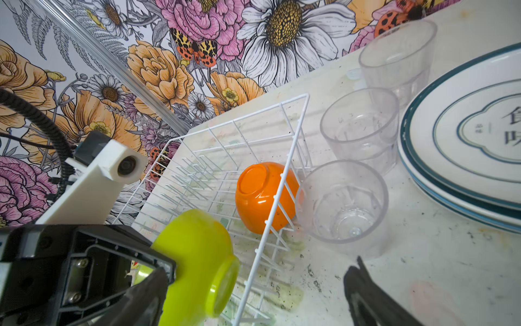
Which side of the image, left or right, is nearer to the white dark-rimmed plate at (460, 128)? Answer: right
With sorted(objs, key=lambda o: o.x), would the white dark-rimmed plate at (460, 128) appear before or after a detection at the image's centre column? Answer: after
